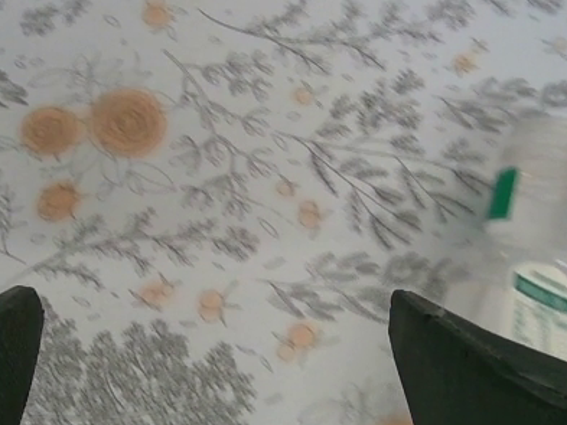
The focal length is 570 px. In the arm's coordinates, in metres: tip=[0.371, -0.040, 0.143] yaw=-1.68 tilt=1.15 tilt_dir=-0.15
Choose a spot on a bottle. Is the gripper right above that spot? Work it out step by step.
Bottle: pixel (525, 284)
Going straight down, the gripper lands at: (192, 342)
Error right in the image: about 0.136 m
Error up in the image: about 0.020 m
Image right, in the arm's axes = (cos(yaw), sin(yaw)) = (cos(-1.68), sin(-1.68)) = (-0.109, -0.994)
Image up, in the arm's axes = (-sin(yaw), cos(yaw)) = (0.994, -0.109)
Move = error right * image right + error up * image up = 0.136 * (-0.109, -0.994) + 0.020 * (0.994, -0.109) = (0.005, -0.137) m
Target = tip + move = (0.371, -0.040) + (0.005, -0.137) = (0.376, -0.177) m
Length of the move = sqrt(0.005^2 + (-0.137)^2) = 0.137 m
Lined up (within 0.02 m)? 0.137 >= 0.02, so no
